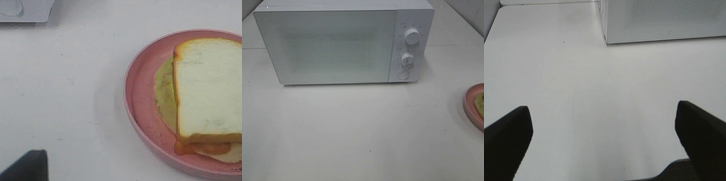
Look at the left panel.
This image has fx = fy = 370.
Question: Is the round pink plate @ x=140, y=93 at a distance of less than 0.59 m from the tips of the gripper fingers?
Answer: Yes.

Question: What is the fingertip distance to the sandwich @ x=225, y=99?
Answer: 0.283 m.

